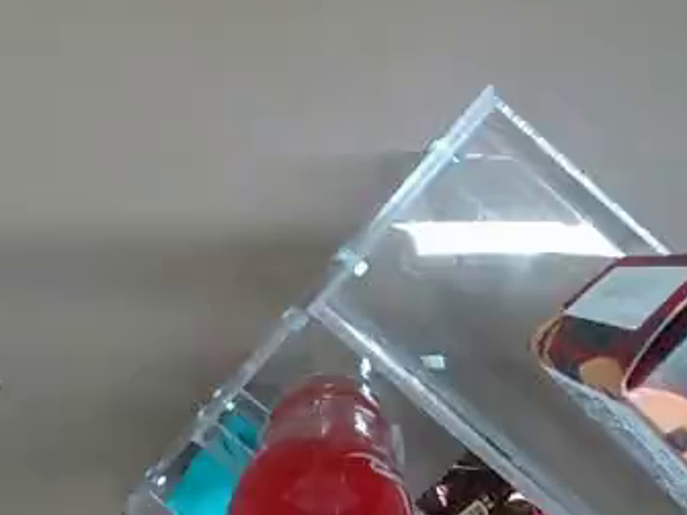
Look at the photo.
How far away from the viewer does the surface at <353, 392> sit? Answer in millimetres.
approximately 290 millimetres
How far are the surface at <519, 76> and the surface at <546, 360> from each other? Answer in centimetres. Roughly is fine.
approximately 20 centimetres
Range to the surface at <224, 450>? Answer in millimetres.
approximately 377 millimetres
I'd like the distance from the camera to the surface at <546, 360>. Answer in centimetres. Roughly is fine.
approximately 23 centimetres
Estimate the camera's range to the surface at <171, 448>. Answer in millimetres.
approximately 391 millimetres
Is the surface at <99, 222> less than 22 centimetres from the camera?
no
